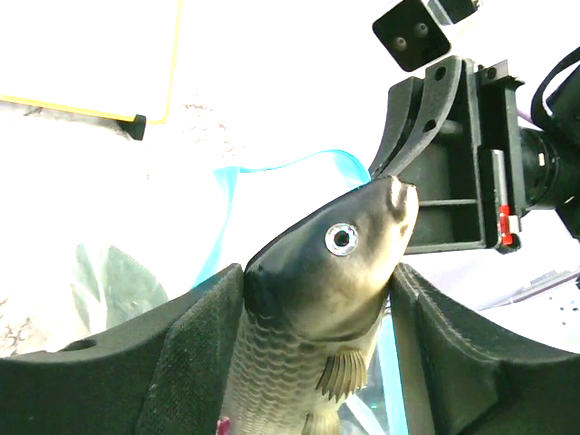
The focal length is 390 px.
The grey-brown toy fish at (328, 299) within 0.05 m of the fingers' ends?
Yes.
